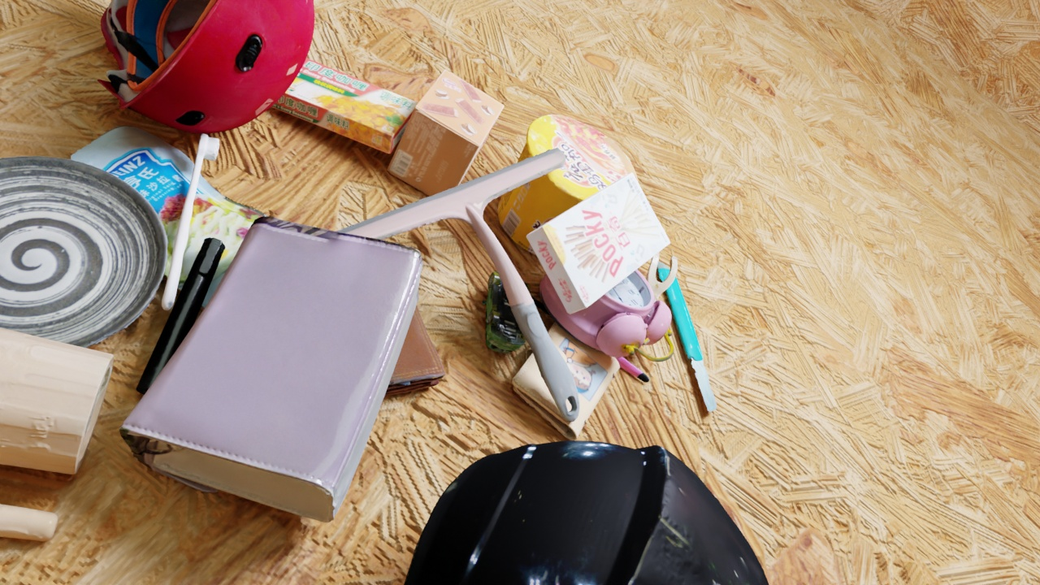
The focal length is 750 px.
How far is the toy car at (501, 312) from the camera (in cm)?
73.5
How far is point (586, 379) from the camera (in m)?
0.719
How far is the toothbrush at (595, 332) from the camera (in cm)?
78.5
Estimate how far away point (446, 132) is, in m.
0.775
